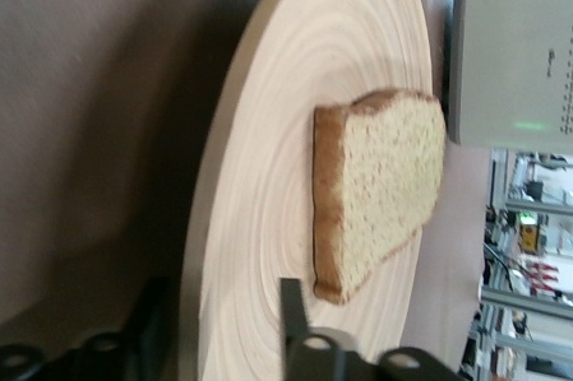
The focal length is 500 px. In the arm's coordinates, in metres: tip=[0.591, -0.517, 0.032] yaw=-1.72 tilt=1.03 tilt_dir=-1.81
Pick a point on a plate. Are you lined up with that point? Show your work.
Plate: pixel (264, 209)
Spot straight below the gripper: (216, 322)
Gap right in the image ≈ 0.067 m
Gap up in the image ≈ 0.018 m
Image right, in the arm's axes = (cos(yaw), sin(yaw)) = (cos(-1.72), sin(-1.72)) = (-0.149, -0.989)
Image up, in the arm's axes = (-sin(yaw), cos(yaw)) = (0.989, -0.149)
Move = gap right × image right + gap up × image up = 0.067 × (-0.149, -0.989) + 0.018 × (0.989, -0.149) = (0.008, -0.069) m
New position = tip + move = (0.591, -0.517) + (0.008, -0.069) = (0.599, -0.586) m
Distance to move = √(0.008² + (-0.069)²) = 0.069 m
Lined up (within 0.02 m)? 0.069 ≥ 0.02, so no
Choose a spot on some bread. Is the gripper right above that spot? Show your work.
Bread: pixel (379, 182)
Spot straight below the gripper: (216, 322)
Gap right in the image ≈ 0.169 m
Gap up in the image ≈ 0.009 m
Image right, in the arm's axes = (cos(yaw), sin(yaw)) = (cos(-1.72), sin(-1.72)) = (-0.149, -0.989)
Image up, in the arm's axes = (-sin(yaw), cos(yaw)) = (0.989, -0.149)
Move = gap right × image right + gap up × image up = 0.169 × (-0.149, -0.989) + 0.009 × (0.989, -0.149) = (-0.016, -0.168) m
New position = tip + move = (0.591, -0.517) + (-0.016, -0.168) = (0.575, -0.685) m
Distance to move = √((-0.016)² + (-0.168)²) = 0.169 m
Lined up (within 0.02 m)? 0.169 ≥ 0.02, so no
